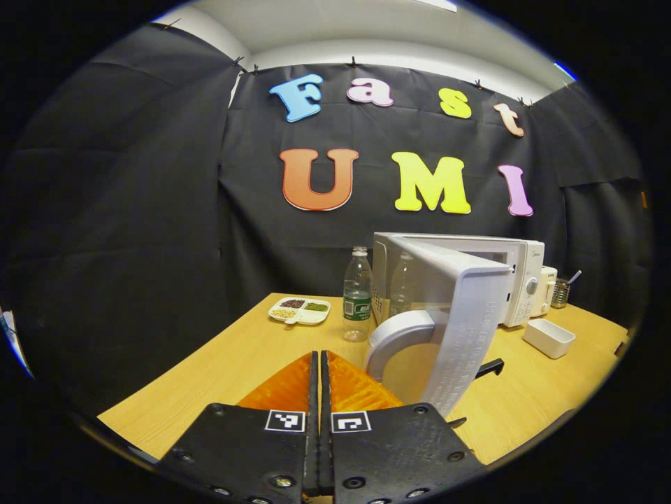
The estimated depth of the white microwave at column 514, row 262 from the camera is 15.0 in.
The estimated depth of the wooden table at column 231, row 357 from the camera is 13.1 in.
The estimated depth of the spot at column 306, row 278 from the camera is 32.6 in.
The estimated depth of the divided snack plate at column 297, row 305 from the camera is 23.5 in.
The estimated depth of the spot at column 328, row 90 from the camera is 31.8 in.
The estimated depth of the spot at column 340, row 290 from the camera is 32.6 in.
